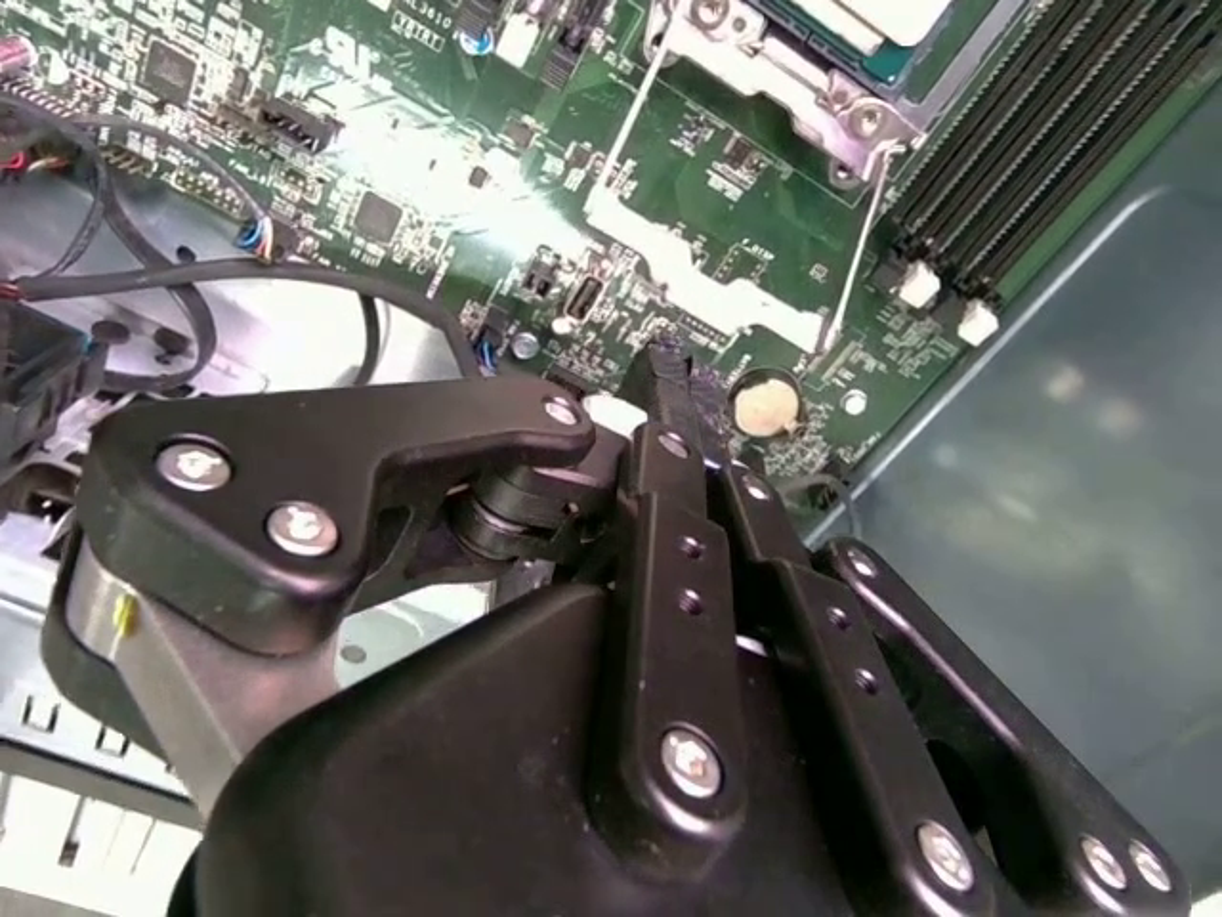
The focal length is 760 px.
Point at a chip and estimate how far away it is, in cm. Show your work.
Position in the image: (167, 75)
Endpoints: (143, 64), (193, 81)
Apparent span = sqrt((193 - 143)^2 + (81 - 64)^2) = 53 px
True span: about 1.3 cm
Distance from the camera = focal length * true span / apparent span = 760 * 1.3 / 53 = 18.6 cm
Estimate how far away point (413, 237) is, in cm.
20.8
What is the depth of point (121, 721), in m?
0.078
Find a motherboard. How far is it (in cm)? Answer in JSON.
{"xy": [808, 195], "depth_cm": 19.8}
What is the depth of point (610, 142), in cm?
19.2
